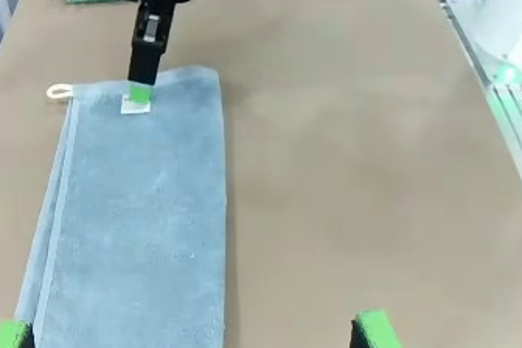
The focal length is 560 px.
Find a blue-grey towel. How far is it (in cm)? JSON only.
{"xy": [123, 291], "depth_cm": 46.7}
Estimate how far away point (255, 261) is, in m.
0.48
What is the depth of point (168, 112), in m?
0.60
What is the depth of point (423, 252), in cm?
48.2
